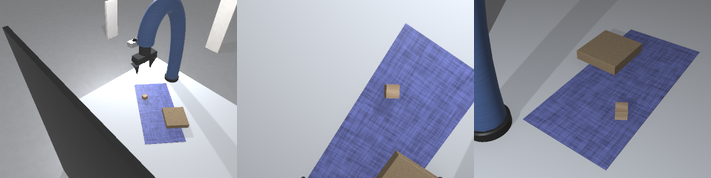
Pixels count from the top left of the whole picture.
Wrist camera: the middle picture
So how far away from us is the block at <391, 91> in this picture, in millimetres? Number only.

347

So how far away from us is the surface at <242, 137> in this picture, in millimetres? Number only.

380

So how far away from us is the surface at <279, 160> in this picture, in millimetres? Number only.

385

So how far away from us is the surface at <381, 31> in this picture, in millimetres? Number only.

364

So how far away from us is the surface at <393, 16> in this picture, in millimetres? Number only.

362

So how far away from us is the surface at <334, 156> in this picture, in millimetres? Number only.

383

